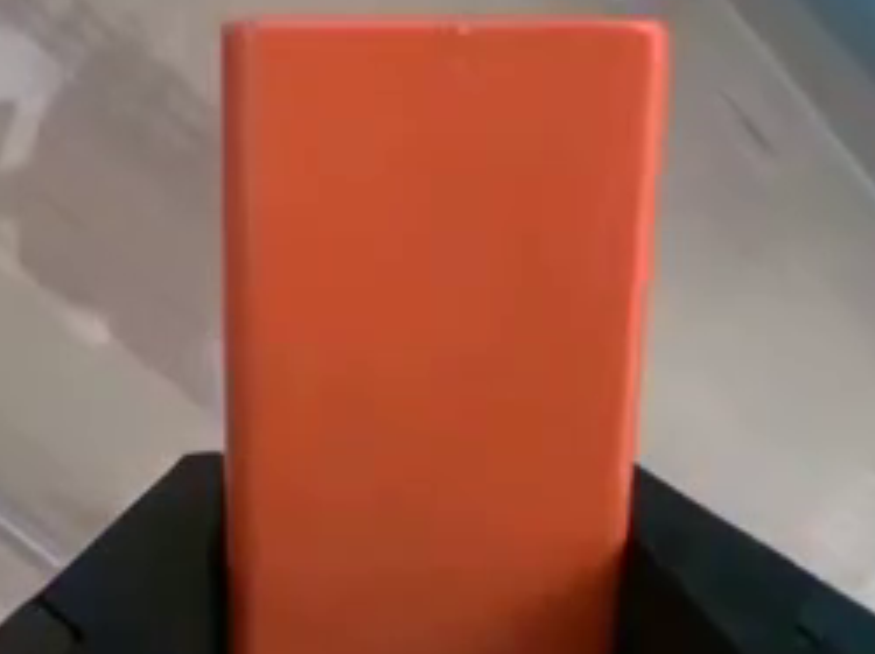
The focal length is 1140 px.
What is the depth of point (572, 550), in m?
0.08
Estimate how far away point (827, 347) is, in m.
0.17
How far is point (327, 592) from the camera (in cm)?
8.2
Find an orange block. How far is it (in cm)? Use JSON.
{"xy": [439, 372], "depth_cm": 7.8}
